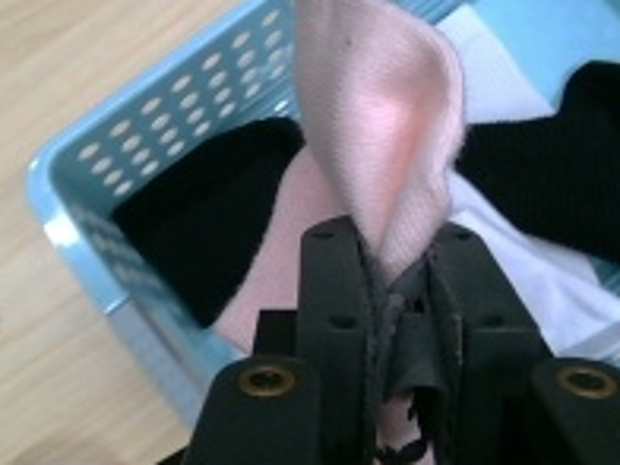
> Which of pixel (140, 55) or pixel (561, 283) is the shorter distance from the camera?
pixel (561, 283)
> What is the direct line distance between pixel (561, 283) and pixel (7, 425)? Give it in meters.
0.256
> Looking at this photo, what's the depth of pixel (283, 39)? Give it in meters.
0.303
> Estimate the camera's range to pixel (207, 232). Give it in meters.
0.324
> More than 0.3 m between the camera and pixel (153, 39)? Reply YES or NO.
YES
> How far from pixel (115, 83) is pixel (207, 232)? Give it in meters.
0.094
